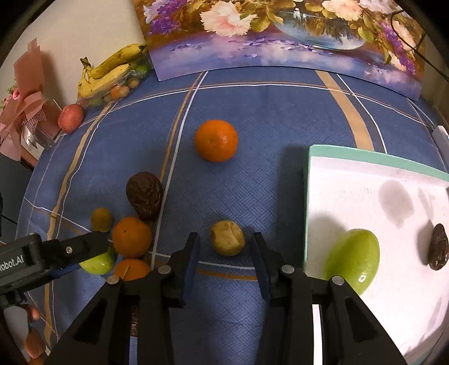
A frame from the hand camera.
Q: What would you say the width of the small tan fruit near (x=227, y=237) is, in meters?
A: 0.022 meters
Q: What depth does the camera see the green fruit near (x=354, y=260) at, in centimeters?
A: 7.3 centimeters
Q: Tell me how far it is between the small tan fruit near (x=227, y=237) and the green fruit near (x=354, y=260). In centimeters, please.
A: 8.2 centimeters
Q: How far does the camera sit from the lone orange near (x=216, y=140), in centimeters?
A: 13.7 centimeters
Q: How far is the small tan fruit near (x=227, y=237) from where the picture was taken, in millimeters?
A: 110 millimeters
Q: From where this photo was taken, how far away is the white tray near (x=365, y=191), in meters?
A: 0.117 meters
